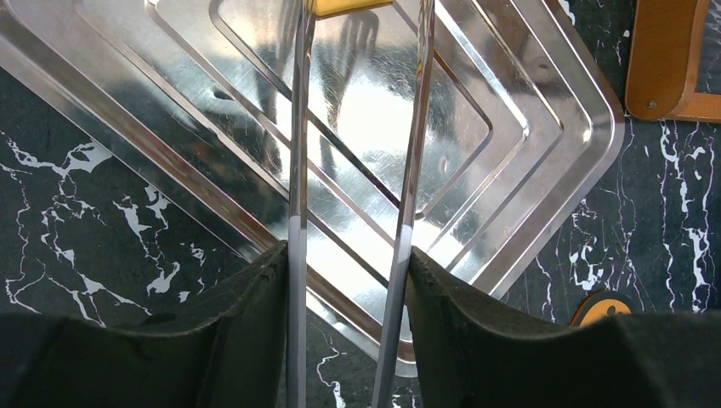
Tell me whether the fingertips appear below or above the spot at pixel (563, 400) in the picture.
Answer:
above
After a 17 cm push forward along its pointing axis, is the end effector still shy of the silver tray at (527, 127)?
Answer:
no
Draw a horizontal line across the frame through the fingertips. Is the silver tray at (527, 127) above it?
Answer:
yes
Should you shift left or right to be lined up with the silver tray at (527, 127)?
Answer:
right
